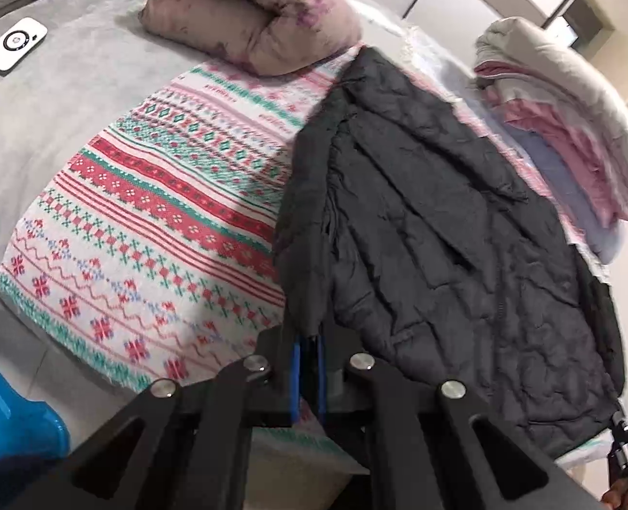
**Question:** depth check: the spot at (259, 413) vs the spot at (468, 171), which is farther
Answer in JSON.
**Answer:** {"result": "spot at (468, 171)"}

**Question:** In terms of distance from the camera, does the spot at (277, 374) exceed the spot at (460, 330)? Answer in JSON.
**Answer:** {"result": false}

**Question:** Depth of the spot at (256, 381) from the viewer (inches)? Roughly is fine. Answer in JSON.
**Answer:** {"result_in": 3}

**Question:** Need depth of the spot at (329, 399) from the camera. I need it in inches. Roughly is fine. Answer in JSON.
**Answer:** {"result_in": 3}

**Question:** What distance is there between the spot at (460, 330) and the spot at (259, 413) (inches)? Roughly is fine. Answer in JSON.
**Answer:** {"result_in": 5}

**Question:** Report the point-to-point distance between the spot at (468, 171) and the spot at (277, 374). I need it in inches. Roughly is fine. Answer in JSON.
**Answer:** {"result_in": 9}

